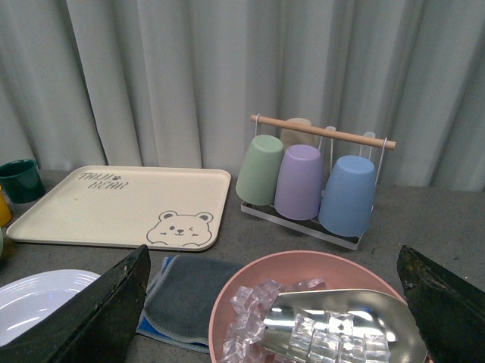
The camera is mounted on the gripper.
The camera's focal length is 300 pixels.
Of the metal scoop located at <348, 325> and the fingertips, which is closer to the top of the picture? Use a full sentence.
The fingertips are closer to the top edge than the metal scoop located at <348, 325>.
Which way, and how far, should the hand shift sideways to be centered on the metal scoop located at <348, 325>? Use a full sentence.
The left/right gap between the gripper fingers and the metal scoop located at <348, 325> measures 9.3cm to the right.
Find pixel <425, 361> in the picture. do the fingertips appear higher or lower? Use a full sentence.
In the picture, the fingertips appear higher than pixel <425, 361>.
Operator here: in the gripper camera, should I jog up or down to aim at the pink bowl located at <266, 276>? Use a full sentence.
Seen from the hand camera, aiming at the pink bowl located at <266, 276> calls for a shift down.
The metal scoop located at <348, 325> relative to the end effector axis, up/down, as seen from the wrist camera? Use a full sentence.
In the gripper's frame, the metal scoop located at <348, 325>'s up/down displacement from the approach line is 18.9cm down.
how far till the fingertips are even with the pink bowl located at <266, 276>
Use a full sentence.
Along the tool axis, the pink bowl located at <266, 276> sits beyond the tool tip by 18.0cm.
